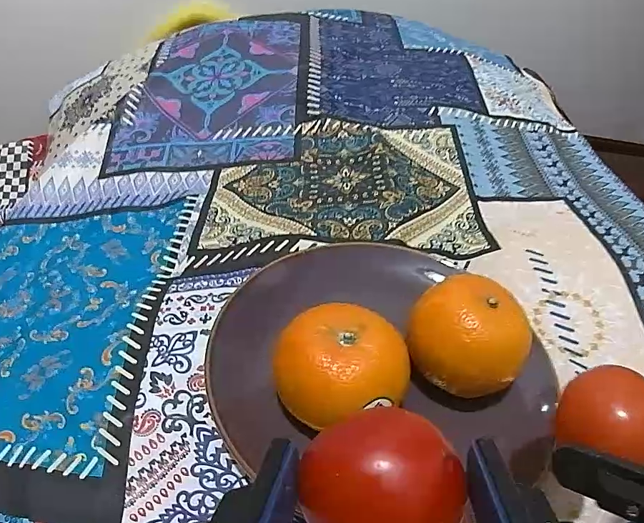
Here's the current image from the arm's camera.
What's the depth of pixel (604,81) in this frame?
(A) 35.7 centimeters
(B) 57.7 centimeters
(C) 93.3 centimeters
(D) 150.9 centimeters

D

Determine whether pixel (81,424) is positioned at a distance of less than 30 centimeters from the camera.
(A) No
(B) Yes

B

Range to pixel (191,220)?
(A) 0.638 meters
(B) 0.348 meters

B

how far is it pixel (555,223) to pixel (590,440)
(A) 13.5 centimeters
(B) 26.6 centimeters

B

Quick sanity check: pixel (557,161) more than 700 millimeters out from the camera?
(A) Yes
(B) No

B

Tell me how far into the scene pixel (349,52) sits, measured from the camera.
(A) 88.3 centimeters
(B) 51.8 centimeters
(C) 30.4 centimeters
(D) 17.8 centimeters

B

